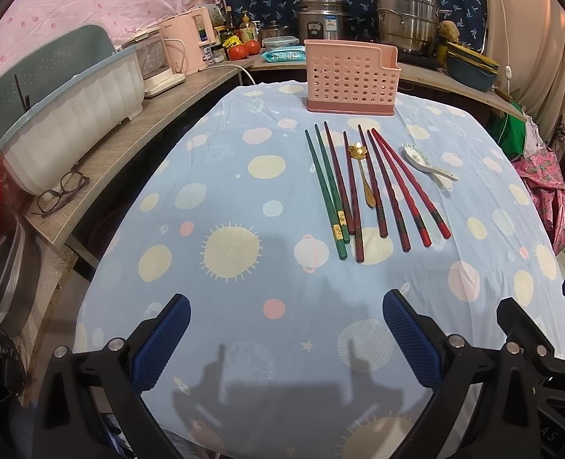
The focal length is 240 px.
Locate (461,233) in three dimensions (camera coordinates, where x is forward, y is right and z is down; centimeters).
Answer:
(22.6, 21.8, 0.6)

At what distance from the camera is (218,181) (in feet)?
1.027

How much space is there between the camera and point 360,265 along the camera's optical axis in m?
0.220

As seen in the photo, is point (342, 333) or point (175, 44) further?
point (175, 44)

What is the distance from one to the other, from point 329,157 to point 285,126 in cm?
11.6

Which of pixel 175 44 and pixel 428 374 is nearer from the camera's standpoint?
pixel 428 374

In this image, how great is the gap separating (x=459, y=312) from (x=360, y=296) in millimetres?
109

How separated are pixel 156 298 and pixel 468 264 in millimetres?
346

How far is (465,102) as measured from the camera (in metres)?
0.593

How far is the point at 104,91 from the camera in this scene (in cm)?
31.6

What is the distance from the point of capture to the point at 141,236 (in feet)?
0.882

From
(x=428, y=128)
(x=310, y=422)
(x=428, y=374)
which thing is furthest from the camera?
(x=428, y=128)

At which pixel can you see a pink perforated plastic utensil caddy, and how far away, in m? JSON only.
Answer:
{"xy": [351, 78], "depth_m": 0.359}

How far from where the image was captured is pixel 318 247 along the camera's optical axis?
9.37 inches

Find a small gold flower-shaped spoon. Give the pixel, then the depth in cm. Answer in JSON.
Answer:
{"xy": [363, 171], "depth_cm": 30.2}

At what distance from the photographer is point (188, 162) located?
1.147 feet

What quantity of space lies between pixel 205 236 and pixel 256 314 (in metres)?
0.109

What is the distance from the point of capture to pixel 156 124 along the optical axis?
383 millimetres

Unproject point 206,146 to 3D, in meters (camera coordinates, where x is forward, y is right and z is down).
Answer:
(0.371, -0.132, -0.143)
